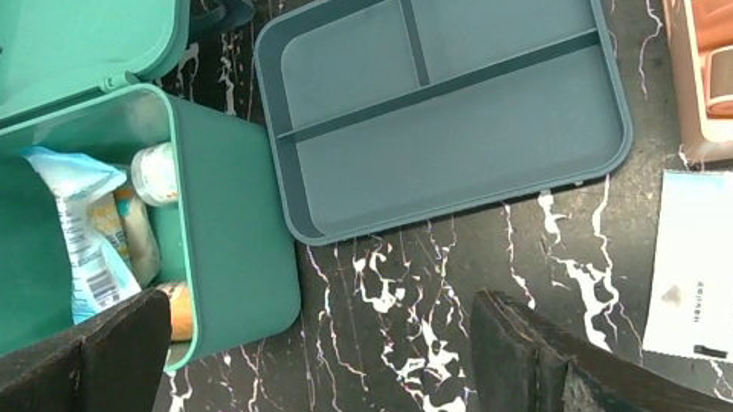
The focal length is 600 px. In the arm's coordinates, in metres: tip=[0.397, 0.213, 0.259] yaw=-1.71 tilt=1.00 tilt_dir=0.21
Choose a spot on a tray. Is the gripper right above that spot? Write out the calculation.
Tray: at (446, 86)
Going straight down, the gripper lands at: (512, 271)
Offset right in the image: about -0.036 m
Offset up in the image: about 0.113 m
Image right, in the arm's axes = (cos(yaw), sin(yaw)) = (cos(-1.71), sin(-1.71)) = (-0.139, -0.990)
Image up, in the arm's axes = (-sin(yaw), cos(yaw)) = (0.990, -0.139)
Move = offset right * image right + offset up * image up = -0.036 * (-0.139, -0.990) + 0.113 * (0.990, -0.139) = (0.117, 0.020) m
Goal = tip + move = (0.397, 0.213) + (0.117, 0.020) = (0.514, 0.233) m
Distance to move = sqrt(0.117^2 + 0.020^2) = 0.119 m
Lined up (within 0.02 m)? 0.119 >= 0.02, so no
